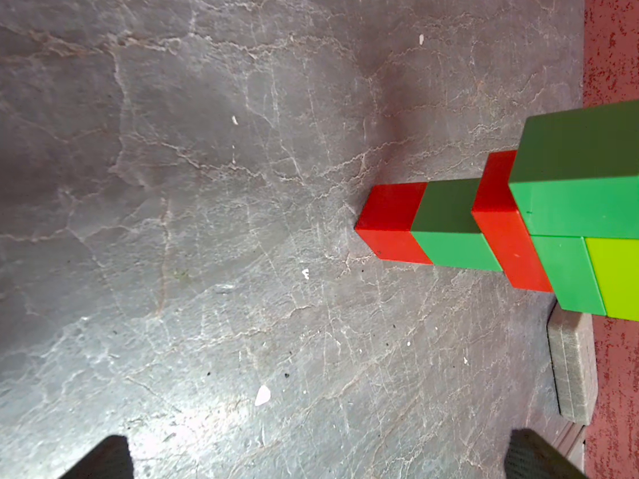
how far to the green block at (584,174) from the fingertips
4.5 inches

Along the tool's pointing axis, how far past the tip is the lime brick at (619,258)?
2.5 inches

Give the horizontal offset in the image from the fingertips to the lime brick at (619,258).
4.5 inches to the right

Looking through the gripper camera, what's the vertical distance between the gripper's aim line and the lime brick at (619,258)?
0.6 inches up

